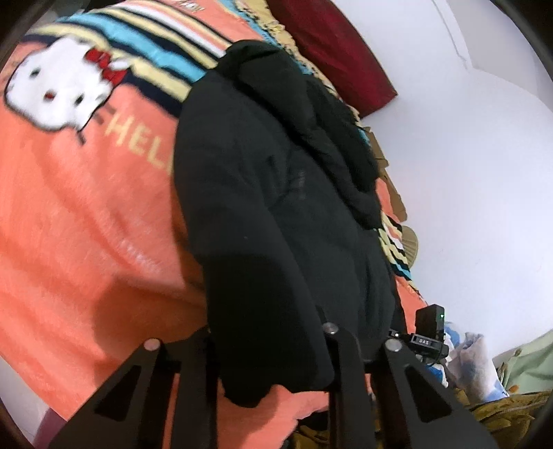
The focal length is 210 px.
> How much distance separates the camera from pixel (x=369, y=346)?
Estimated at 2.8 inches.
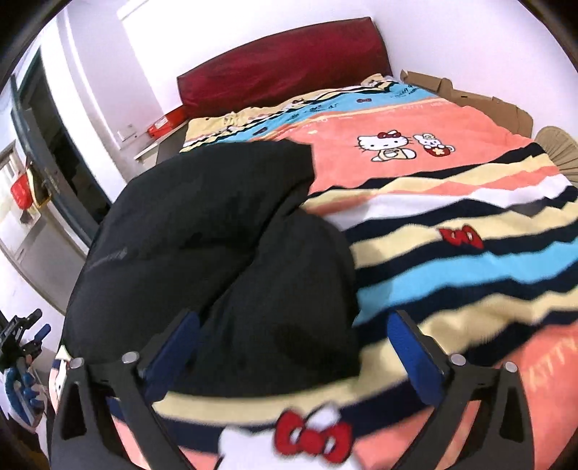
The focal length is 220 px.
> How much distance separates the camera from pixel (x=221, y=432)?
Estimated at 6.4 inches.
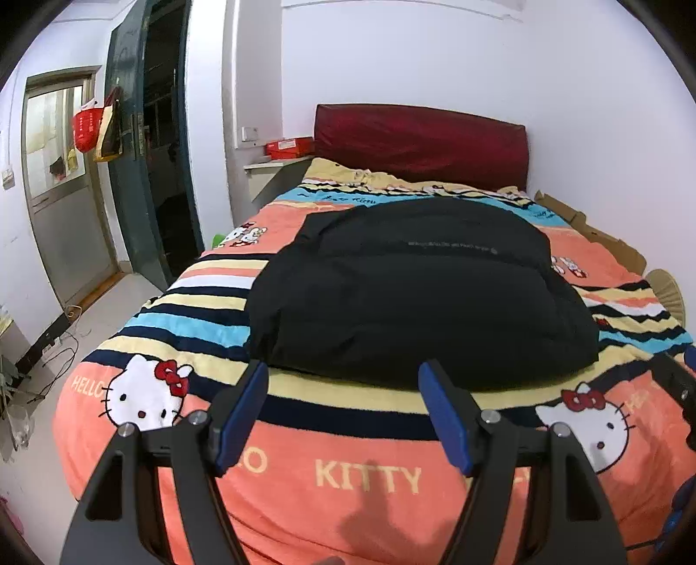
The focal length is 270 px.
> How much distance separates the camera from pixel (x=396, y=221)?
Estimated at 14.3 inches.
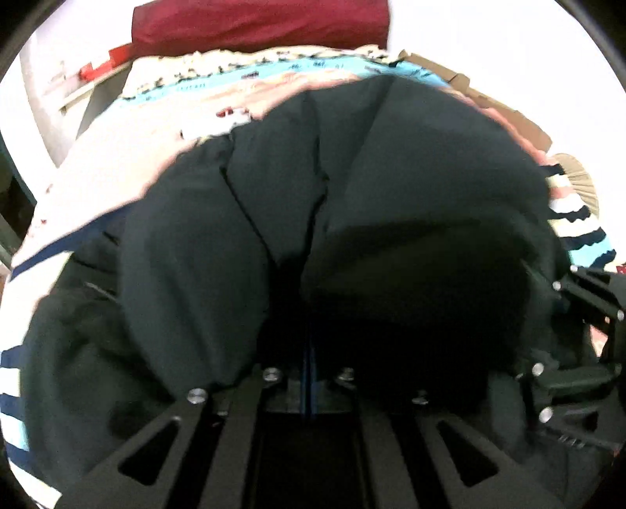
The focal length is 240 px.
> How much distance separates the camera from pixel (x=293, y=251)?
Estimated at 4.2 inches.
